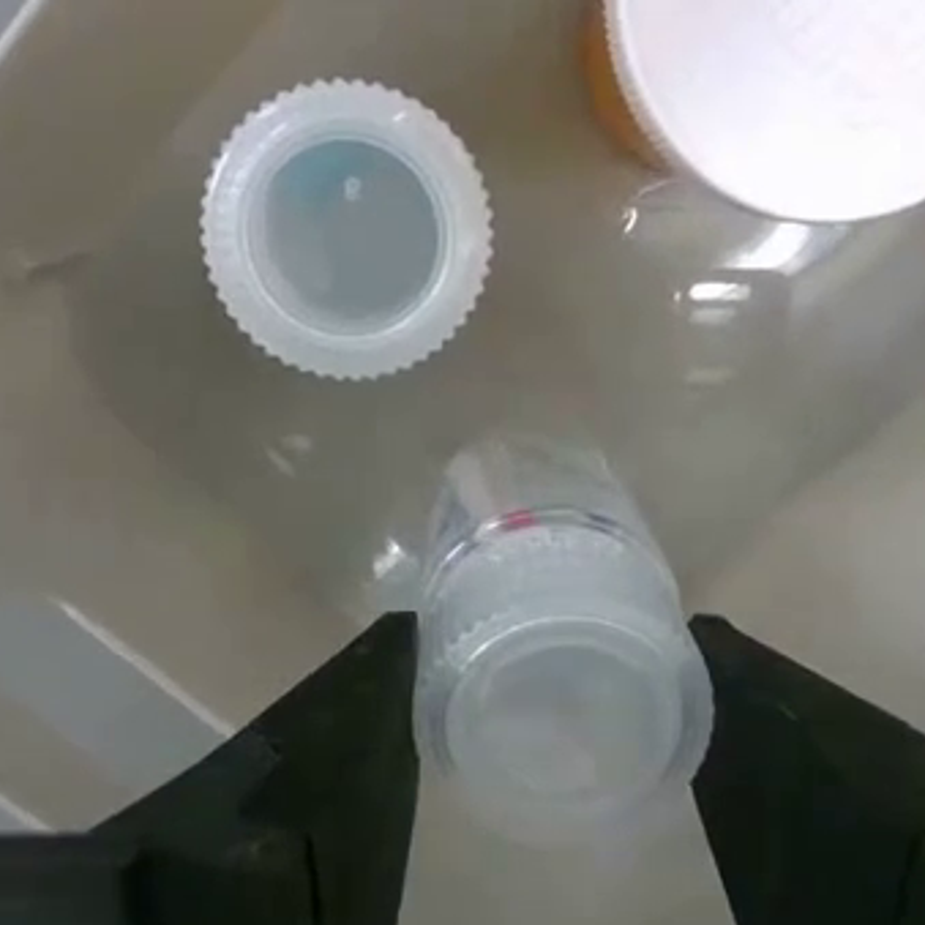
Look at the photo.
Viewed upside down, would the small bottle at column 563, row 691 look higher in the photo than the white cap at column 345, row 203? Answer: yes
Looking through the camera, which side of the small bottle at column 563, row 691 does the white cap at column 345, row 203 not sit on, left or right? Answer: right
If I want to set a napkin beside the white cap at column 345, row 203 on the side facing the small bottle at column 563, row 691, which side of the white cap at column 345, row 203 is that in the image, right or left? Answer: right
